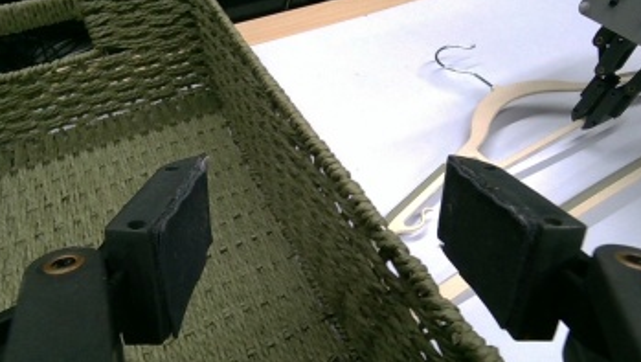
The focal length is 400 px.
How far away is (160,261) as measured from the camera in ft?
0.238

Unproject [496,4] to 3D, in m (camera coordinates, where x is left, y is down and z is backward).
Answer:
(-0.227, -0.228, -0.527)

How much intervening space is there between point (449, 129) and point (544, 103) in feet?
0.349

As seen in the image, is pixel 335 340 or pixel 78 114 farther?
pixel 78 114

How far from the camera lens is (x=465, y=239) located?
9.9 cm

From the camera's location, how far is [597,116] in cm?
33.1

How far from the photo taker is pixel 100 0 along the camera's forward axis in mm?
302

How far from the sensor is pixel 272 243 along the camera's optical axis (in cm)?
28.3

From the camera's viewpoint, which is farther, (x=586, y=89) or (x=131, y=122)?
(x=131, y=122)

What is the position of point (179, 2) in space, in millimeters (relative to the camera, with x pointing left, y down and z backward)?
(119, -150, -330)

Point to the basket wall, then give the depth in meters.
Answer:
(326, 204), 0.195 meters

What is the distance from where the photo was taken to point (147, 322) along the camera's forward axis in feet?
0.244

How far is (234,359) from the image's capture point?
230 mm

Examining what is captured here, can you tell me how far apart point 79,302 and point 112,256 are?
0.51 inches

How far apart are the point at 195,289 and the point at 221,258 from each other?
0.028m

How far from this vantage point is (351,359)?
232 mm

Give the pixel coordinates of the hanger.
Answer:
[487, 111]

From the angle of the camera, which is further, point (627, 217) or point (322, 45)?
point (322, 45)

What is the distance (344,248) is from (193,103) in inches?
10.10
